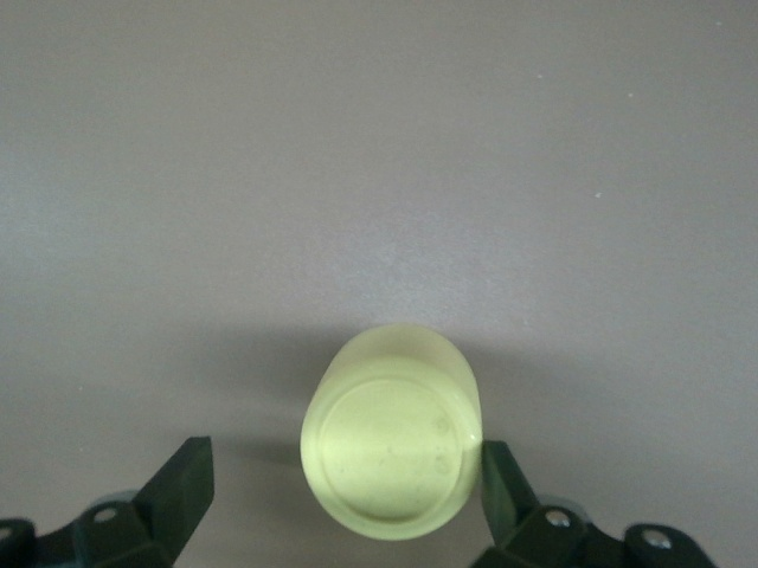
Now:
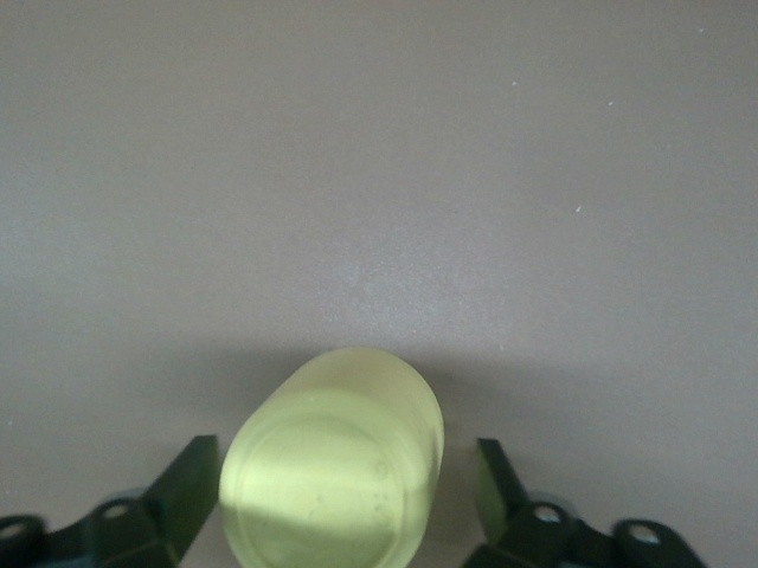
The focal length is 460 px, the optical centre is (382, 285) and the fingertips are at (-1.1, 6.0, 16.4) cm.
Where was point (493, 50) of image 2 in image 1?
[520, 44]
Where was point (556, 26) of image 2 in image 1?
[580, 20]
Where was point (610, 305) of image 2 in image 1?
[626, 284]
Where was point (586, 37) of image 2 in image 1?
[609, 30]
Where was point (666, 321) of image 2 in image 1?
[677, 298]
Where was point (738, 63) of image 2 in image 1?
[753, 55]
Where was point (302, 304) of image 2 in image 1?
[342, 282]
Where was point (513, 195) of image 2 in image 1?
[537, 182]
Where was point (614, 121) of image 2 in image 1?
[633, 111]
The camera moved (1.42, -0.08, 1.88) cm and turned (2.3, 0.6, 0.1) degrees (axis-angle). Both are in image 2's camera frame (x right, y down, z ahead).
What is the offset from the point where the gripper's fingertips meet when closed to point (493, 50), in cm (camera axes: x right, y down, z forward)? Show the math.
Match in image 1: (520, 44)
Lens distortion: small
With the camera's turn undone = (520, 44) rotated by (-2.3, -0.6, -0.1) degrees = (512, 68)
Parallax in x = 512 - 493 = 19 px
Pixels from centre = 512 - 382 = 130 px
Depth = (focal length · move right - pixels from centre · move ahead) / parallax = (460 · 1.42 - 130 · 1.88) / 19 = (653.2 - 244.4) / 19 = 408.8 / 19 = 21.5 cm
Right of the camera ≈ 5.3 cm
Down from the camera ≈ -11.1 cm
Offset = (right, down, depth) - fingertips = (5.3, -11.1, 21.5) - (-1.1, 6.0, 16.4) = (6.4, -17.1, 5.1) cm
Between the fingers? no
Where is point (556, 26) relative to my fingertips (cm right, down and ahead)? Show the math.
Match in image 1: (580, 20)
Lens distortion: small
With the camera's turn undone = (580, 20) rotated by (-2.3, -0.6, -0.1) degrees = (570, 45)
Parallax in y = 45 - 26 = 19 px
Pixels from centre = 45 - 285 = -240 px
Depth = (focal length · move down - pixels from centre · move ahead) / parallax = (460 · (-0.08) - (-240) · 1.88) / 19 = (-36.8 - (-451.2)) / 19 = 414.4 / 19 = 21.8 cm
Right of the camera ≈ 8.4 cm
Down from the camera ≈ -12.5 cm
Offset = (right, down, depth) - fingertips = (8.4, -12.5, 21.8) - (-1.1, 6.0, 16.4) = (9.5, -18.5, 5.4) cm
Between the fingers? no
